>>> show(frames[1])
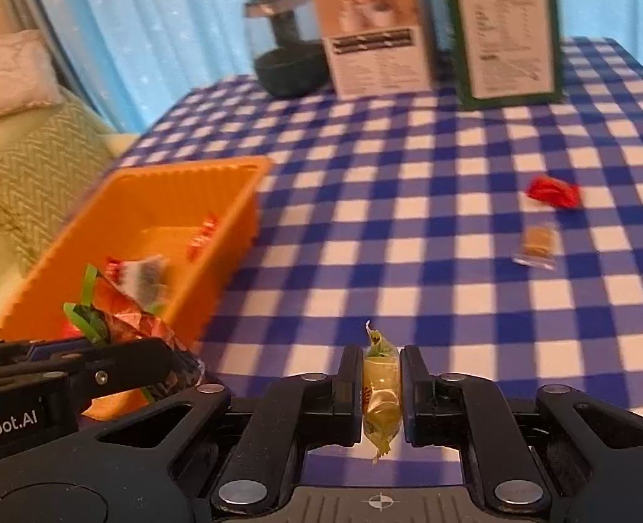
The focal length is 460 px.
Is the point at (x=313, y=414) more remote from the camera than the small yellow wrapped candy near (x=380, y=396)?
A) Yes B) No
B
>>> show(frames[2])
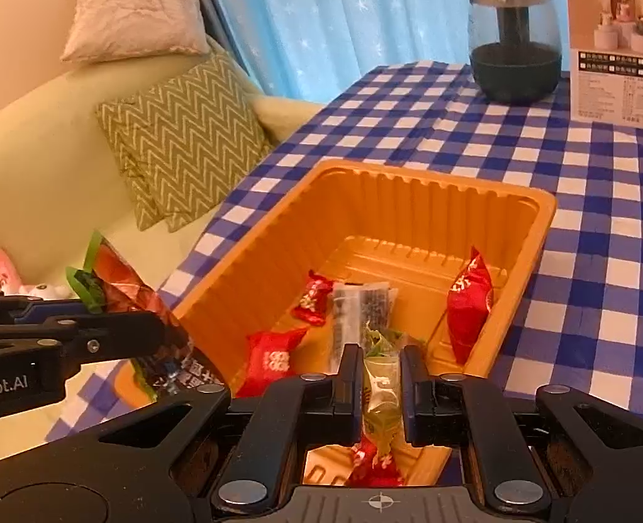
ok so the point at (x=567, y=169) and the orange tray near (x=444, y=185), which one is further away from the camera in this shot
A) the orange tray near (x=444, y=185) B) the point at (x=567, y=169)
B
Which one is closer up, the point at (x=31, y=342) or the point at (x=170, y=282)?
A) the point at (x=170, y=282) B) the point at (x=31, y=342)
B
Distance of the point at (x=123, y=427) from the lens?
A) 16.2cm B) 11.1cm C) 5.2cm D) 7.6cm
D
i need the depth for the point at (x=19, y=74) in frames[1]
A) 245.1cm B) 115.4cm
B
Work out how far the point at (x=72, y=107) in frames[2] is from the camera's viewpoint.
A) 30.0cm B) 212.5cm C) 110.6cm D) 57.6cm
C
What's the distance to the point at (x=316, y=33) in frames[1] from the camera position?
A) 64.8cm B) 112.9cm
A
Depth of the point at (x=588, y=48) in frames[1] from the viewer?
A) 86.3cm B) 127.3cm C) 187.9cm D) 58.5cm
D
